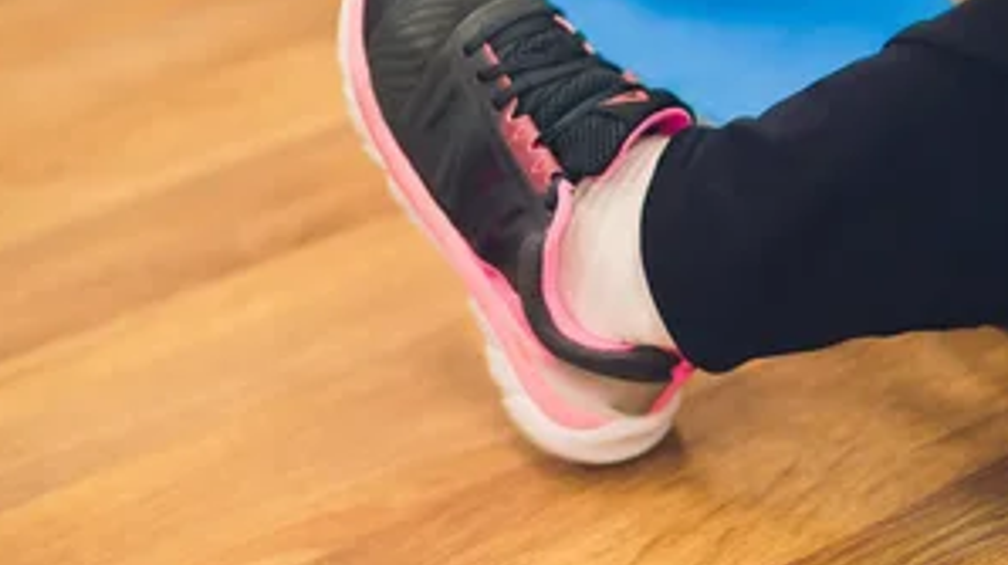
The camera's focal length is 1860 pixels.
Could you check which is nearer to the camera, the spot at pixel (448, 434) or the white sock? Tell me briefly. -> The white sock is in front.
50 cm — is the spot at pixel (272, 455) closer than that to the camera? -> Nope
What's the straight distance from the spot at pixel (448, 434) over to the sneaker sole at pixel (475, 272)? I need it in centimetres. Tell me briefly. -> 7 cm
depth of the black and pink sneaker
I need it in centimetres. Tell me briefly. -> That's 73 cm.
